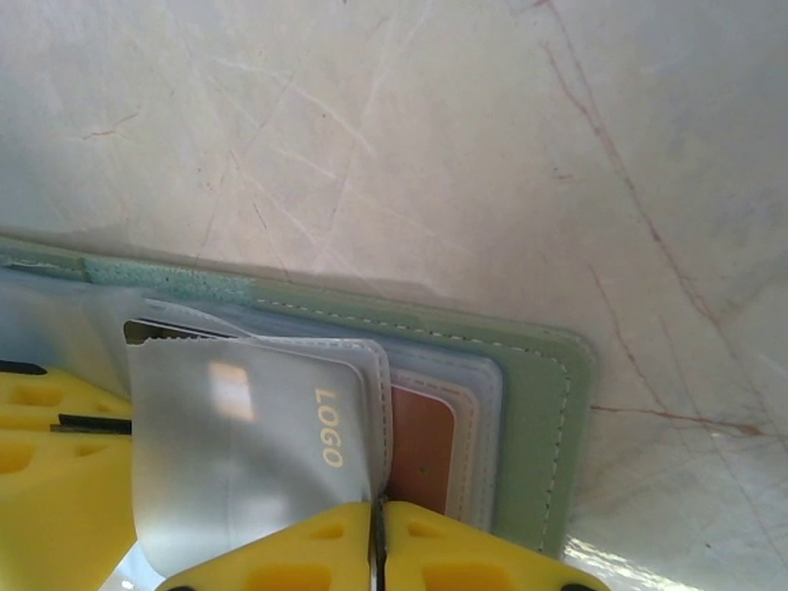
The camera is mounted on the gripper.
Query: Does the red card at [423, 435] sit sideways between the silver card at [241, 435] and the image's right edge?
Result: yes
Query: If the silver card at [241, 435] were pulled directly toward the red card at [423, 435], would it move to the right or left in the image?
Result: right
